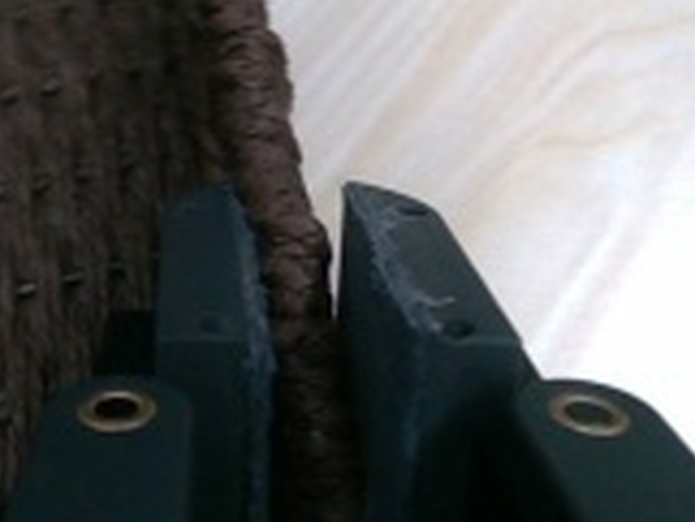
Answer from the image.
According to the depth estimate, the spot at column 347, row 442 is 0.098 m from the camera.
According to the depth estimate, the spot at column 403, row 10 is 0.253 m from the camera.
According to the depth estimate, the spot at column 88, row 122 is 0.214 m from the camera.
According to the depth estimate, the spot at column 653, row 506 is 0.065 m from the camera.
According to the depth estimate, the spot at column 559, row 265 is 0.234 m from the camera.
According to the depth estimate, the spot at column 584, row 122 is 0.248 m from the camera.
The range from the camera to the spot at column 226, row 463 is 0.081 m.
